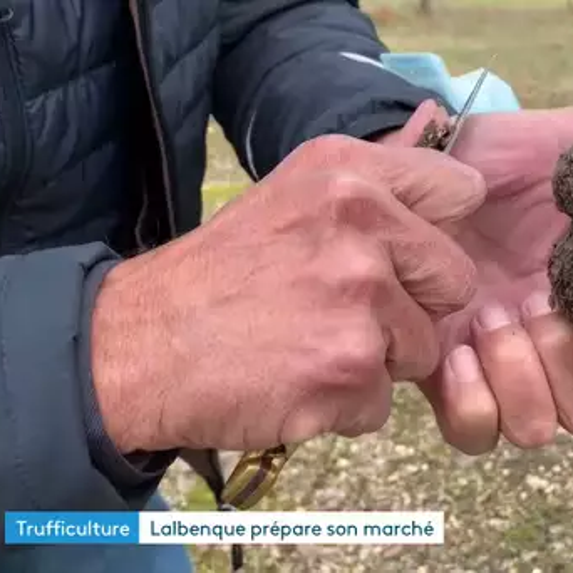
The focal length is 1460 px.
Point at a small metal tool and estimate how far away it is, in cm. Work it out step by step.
Position in the image: (278, 456)
Endpoints: (235, 506), (493, 57)
Size in the image = √((493 − 235)² + (506 − 57)²) = 518 px
True size ≈ 18.8 cm
Depth = focal length × true size / size in the image = 1460 × 18.8 / 518 = 53.0 cm
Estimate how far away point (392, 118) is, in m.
0.61
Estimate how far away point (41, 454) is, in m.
0.44
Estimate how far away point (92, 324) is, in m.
0.45
